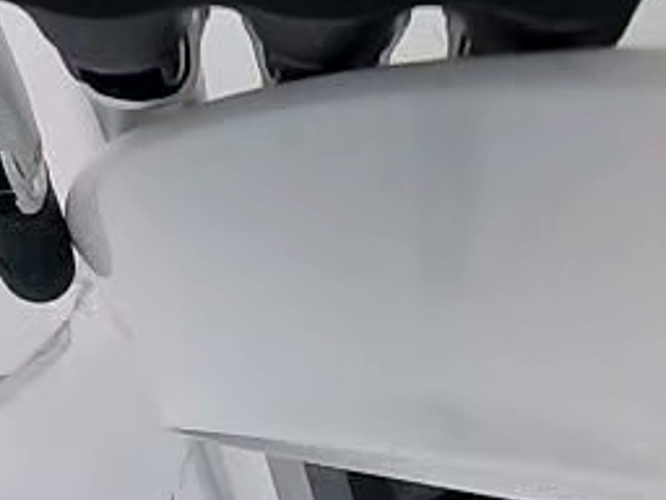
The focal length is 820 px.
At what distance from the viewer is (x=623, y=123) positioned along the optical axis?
0.078m

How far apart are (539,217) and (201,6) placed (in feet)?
0.126

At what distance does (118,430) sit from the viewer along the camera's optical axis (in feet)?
1.491

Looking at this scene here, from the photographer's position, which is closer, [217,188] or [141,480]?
[217,188]

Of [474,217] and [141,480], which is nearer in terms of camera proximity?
[474,217]

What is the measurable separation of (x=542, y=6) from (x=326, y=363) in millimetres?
54

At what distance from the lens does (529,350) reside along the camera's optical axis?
9.1 centimetres

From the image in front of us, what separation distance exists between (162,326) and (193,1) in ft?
0.201

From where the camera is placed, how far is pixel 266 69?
0.101 meters

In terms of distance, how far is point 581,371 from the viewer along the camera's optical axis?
0.294ft

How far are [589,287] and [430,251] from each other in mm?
17

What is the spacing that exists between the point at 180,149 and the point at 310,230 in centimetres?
2.0

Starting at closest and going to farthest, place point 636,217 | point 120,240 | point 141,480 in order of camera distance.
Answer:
point 636,217, point 120,240, point 141,480

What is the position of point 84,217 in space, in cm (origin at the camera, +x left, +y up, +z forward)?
(3.5, 0.4, 11.7)

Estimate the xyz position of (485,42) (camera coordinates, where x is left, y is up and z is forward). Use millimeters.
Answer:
(-15, 20, 86)

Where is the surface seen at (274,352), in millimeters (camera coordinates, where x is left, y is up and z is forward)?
(8, -14, 112)

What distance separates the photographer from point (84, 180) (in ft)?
0.373

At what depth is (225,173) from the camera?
0.335 feet

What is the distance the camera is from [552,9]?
0.230 feet

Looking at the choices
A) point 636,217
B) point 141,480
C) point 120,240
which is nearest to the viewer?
point 636,217

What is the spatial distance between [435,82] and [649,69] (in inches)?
0.77

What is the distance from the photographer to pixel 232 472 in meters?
0.474
